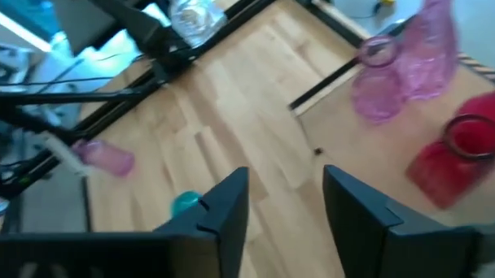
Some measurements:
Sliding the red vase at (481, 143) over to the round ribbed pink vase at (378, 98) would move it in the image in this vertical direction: up.
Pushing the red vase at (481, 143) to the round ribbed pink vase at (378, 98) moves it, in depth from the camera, farther
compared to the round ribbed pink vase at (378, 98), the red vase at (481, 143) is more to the right in this shot.
